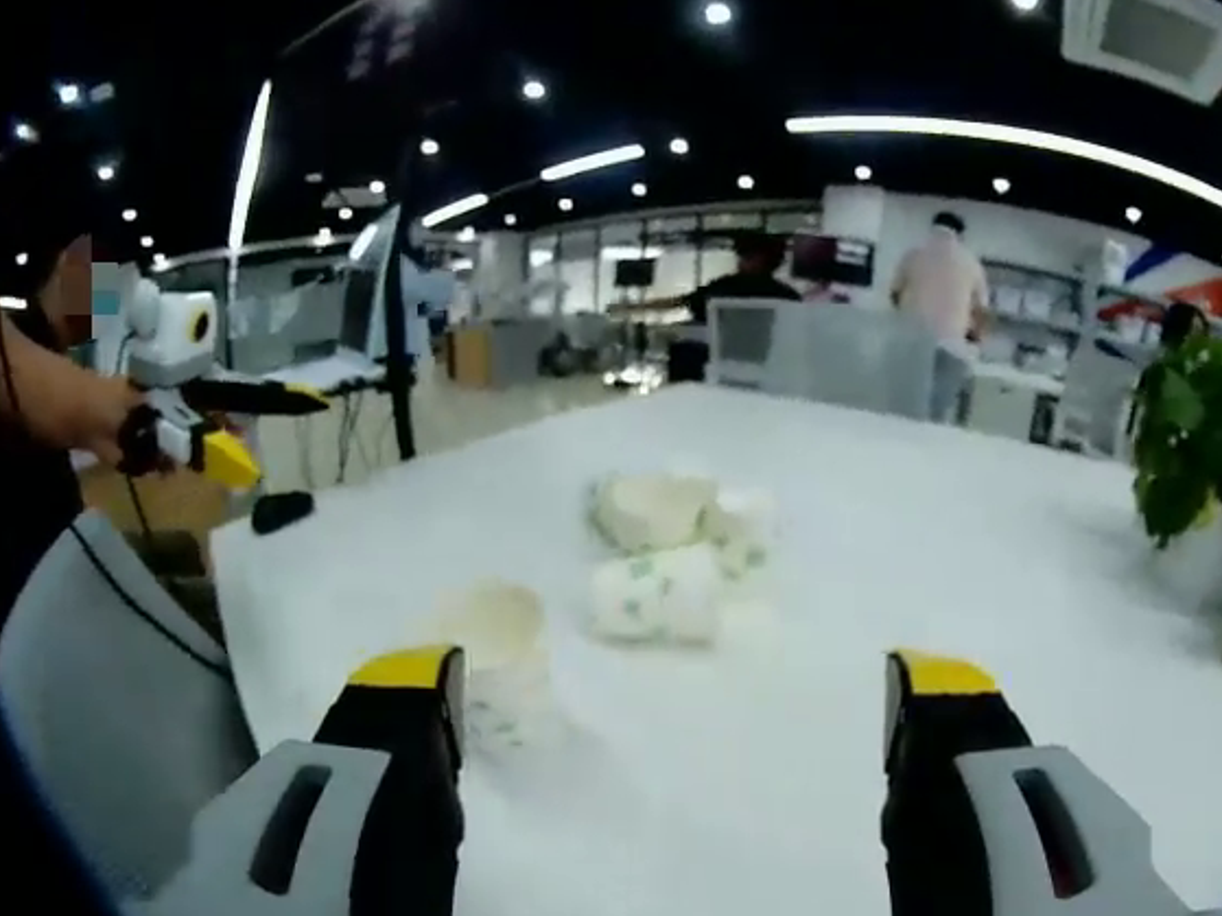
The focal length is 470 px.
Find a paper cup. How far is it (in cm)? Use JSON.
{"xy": [656, 595], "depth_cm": 29.1}
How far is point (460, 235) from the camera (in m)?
5.083
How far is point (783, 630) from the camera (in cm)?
32.5
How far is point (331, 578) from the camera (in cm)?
34.7
